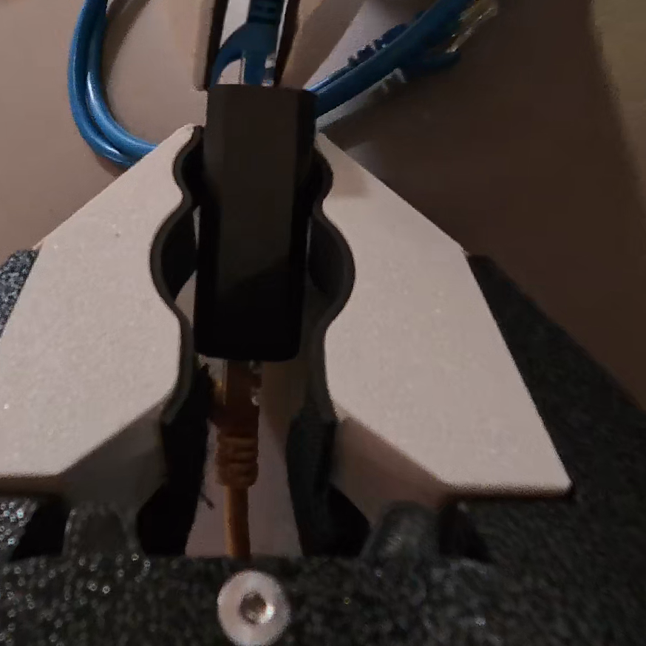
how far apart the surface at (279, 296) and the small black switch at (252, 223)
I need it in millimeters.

14

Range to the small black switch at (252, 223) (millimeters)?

108

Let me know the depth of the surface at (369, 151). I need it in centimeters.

16.2

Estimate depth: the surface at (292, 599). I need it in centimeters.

5.7

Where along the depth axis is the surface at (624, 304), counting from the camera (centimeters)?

13.6

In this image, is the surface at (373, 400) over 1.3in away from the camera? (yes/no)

yes

